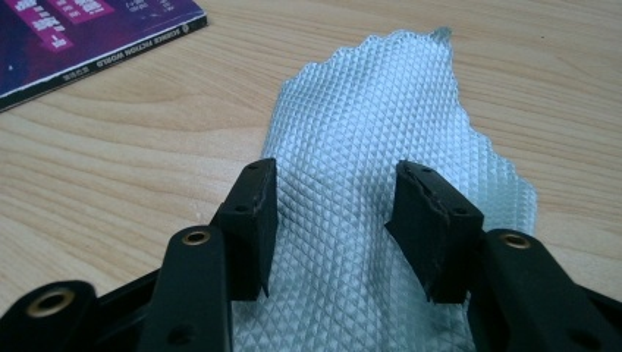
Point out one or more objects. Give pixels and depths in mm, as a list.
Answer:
- cloth (382, 123): 107 mm

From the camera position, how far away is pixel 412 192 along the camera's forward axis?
8.2 centimetres

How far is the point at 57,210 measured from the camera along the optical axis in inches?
4.68

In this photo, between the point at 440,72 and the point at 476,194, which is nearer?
the point at 476,194

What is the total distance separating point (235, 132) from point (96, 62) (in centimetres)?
8.8

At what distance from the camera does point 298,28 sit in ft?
0.59

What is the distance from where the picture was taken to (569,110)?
140 millimetres

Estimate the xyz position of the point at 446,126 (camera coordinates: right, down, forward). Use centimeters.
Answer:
(4.9, -1.8, 11.4)

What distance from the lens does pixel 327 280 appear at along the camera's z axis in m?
0.08

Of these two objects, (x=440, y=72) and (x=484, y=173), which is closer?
(x=484, y=173)

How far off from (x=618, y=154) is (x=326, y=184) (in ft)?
0.40

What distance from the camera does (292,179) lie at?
10.0 cm

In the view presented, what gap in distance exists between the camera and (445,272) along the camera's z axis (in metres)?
0.07

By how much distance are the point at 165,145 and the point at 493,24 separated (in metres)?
0.18

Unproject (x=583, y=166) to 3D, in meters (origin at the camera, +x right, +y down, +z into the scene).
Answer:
(0.107, -0.004, 0.124)

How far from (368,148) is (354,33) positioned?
0.10 metres

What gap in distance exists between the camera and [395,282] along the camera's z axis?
8.4 centimetres
